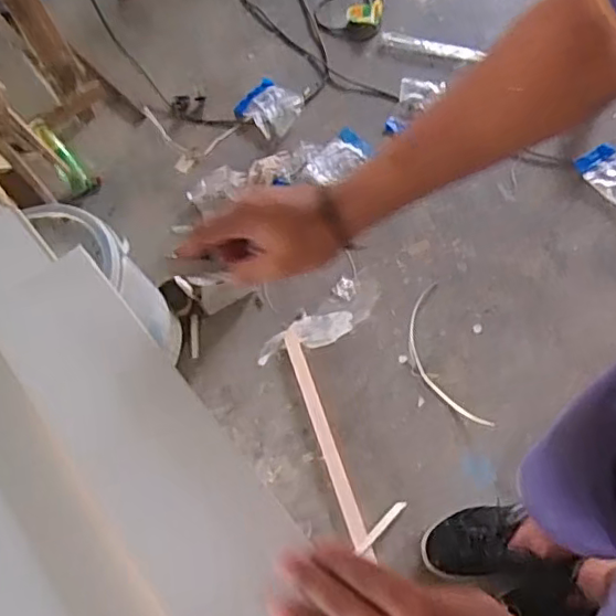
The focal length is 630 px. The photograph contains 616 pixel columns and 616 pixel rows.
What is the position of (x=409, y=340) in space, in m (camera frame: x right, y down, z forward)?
(0.223, 0.062, 1.385)

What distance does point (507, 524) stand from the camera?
1.178 meters

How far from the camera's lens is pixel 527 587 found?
3.754 feet

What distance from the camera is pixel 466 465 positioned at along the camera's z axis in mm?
1258

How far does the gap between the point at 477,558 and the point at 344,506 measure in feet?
0.828

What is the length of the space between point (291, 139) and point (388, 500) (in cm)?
89.8

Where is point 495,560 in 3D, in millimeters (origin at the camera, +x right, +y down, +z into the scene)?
(331, 429, 1169)

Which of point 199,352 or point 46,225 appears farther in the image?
point 199,352

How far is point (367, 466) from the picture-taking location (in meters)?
1.295

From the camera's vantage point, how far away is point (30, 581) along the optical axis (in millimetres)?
471

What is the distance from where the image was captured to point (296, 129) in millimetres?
1614

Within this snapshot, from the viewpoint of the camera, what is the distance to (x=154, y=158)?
164.8 centimetres

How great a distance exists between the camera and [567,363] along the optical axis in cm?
127.1

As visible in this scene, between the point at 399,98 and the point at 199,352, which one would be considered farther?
the point at 399,98

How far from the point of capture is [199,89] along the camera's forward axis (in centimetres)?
172.2

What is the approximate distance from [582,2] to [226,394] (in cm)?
109.9

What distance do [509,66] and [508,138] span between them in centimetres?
4.8

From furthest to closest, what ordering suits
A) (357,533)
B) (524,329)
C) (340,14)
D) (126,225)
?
(340,14) > (126,225) > (524,329) > (357,533)

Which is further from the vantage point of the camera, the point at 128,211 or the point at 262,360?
the point at 128,211

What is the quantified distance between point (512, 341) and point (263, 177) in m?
0.729

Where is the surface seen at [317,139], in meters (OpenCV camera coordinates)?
(0.027, -0.448, 1.605)

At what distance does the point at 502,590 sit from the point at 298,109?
119.0cm

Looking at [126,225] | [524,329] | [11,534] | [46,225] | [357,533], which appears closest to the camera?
[11,534]
